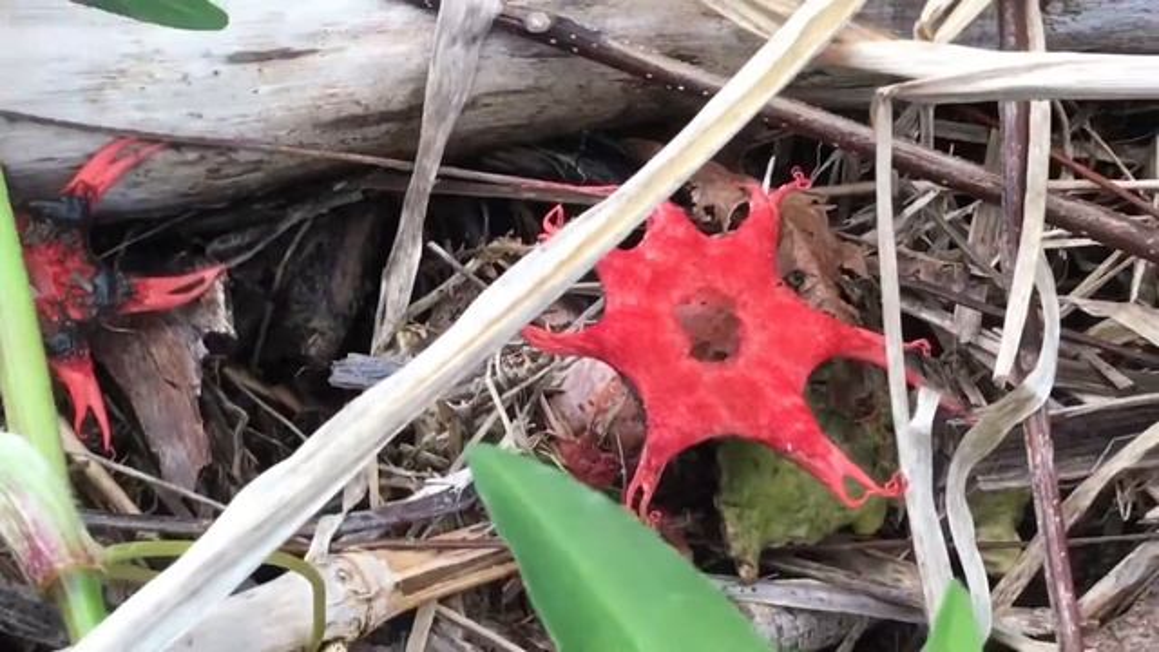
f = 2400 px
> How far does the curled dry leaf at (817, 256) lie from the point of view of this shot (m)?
0.455 m or so.
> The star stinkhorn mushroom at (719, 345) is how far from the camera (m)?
Approximately 0.435 m.
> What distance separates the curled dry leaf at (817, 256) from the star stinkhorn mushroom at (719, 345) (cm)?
Around 3.3 cm.
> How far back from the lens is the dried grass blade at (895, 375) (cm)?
Roughly 42.0 cm.
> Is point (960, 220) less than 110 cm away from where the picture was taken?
Yes
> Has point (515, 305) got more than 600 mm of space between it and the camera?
No
